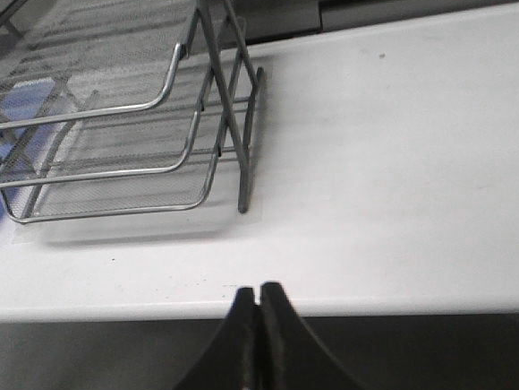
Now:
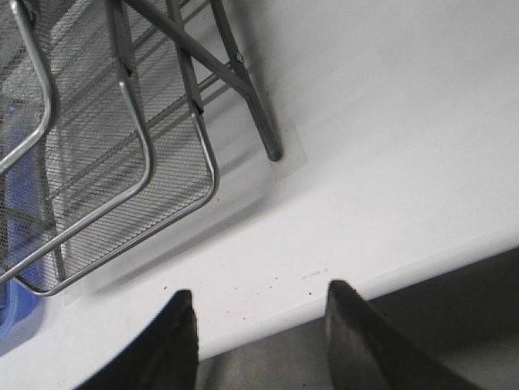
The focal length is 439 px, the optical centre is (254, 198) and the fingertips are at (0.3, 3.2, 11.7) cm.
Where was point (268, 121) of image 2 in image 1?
[247, 189]
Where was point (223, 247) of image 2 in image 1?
[175, 249]
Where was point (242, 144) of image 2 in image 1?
[222, 195]
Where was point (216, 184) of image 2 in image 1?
[203, 201]
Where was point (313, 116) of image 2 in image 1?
[276, 199]
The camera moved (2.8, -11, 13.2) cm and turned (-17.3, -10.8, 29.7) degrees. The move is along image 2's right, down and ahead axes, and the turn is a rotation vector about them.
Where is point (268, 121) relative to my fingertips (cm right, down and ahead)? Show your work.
Match in image 1: (247, 189)
Lens distortion: small
Without the rotation = (247, 189) rotated by (17.3, 10.8, -29.7) degrees = (290, 39)
Shift in y = 39 - 121 = -82 px
Pixels from centre = 39 - 198 = -159 px
Depth = (focal length * move down - pixels from centre * move ahead) / shift = (439 * (-11) - (-159) * 13.2) / (-82) = (-4829 - (-2098.8)) / (-82) = -2730.2 / (-82) = 33.3 cm
Right of the camera = (x - centre x) * depth / focal length = (268 - 254) * 33.3 / 439 = 1.1 cm
Down from the camera = (y - centre y) * depth / focal length = (121 - 198) * 33.3 / 439 = -5.8 cm
From the fingertips = (right, down, depth) - fingertips = (1.1, -5.8, 33.3) - (0.3, 3.2, 11.7) = (0.8, -9.0, 21.6) cm
Between the fingers? no
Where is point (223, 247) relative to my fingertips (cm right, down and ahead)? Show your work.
Match in image 1: (175, 249)
Lens distortion: small
Without the rotation = (175, 249) rotated by (17.3, 10.8, -29.7) degrees = (257, 132)
Shift in y = 132 - 247 = -115 px
Pixels from centre = 132 - 198 = -66 px
Depth = (focal length * move down - pixels from centre * move ahead) / shift = (439 * (-11) - (-66) * 13.2) / (-115) = (-4829 - (-871.2)) / (-115) = -3957.8 / (-115) = 34.4 cm
Right of the camera = (x - centre x) * depth / focal length = (223 - 254) * 34.4 / 439 = -2.4 cm
Down from the camera = (y - centre y) * depth / focal length = (247 - 198) * 34.4 / 439 = 3.8 cm
From the fingertips = (right, down, depth) - fingertips = (-2.4, 3.8, 34.4) - (0.3, 3.2, 11.7) = (-2.7, 0.6, 22.7) cm
Between the fingers? no
